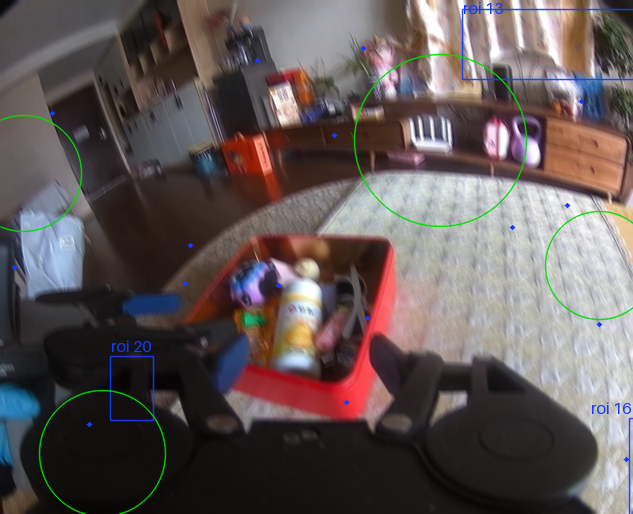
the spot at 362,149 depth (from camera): 180 cm
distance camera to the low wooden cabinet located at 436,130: 156 cm
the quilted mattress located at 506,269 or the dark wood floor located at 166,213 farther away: the dark wood floor
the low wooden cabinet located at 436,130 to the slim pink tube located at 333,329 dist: 176 cm
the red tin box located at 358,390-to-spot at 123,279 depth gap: 139 cm
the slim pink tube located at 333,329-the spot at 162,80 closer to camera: the slim pink tube located at 333,329
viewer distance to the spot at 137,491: 3 cm
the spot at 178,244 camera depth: 176 cm
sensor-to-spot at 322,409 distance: 23 cm
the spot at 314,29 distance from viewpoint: 166 cm
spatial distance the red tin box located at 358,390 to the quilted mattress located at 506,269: 25 cm
